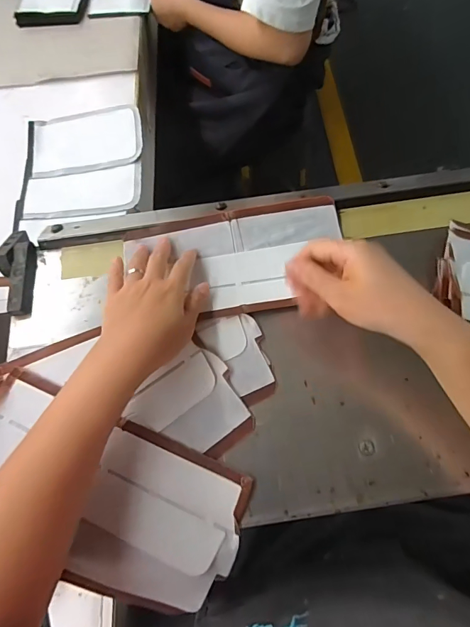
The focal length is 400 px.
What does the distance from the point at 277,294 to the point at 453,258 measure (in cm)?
16.4

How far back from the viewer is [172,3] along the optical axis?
29.22 inches

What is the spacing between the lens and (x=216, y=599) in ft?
1.079

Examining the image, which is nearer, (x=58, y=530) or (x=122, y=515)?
(x=58, y=530)

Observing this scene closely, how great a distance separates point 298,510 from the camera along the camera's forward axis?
1.100ft

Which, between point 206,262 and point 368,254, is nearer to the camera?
point 368,254

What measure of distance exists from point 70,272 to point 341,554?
40.6 centimetres

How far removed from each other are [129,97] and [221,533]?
0.662m

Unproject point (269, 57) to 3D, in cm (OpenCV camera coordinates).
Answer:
(6.2, -46.0, 69.4)

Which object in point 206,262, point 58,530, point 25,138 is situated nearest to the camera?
point 58,530

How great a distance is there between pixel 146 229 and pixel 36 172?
0.316m

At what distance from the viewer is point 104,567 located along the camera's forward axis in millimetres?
327

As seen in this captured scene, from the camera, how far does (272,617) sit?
0.268 metres

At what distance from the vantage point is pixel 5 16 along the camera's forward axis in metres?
0.752

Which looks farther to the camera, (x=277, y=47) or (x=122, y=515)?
(x=277, y=47)

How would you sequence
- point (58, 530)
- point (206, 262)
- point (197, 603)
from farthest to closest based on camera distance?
point (206, 262), point (197, 603), point (58, 530)

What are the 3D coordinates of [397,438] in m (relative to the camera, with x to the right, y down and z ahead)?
(0.137, 0.104, 0.354)

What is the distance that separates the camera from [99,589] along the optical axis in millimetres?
333

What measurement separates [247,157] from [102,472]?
1181 millimetres

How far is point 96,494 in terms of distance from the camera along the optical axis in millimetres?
334

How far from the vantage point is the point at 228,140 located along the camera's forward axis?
35.54 inches

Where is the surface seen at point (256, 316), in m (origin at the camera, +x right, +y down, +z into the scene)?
(0.020, 0.002, 0.391)

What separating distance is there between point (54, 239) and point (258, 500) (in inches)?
12.83
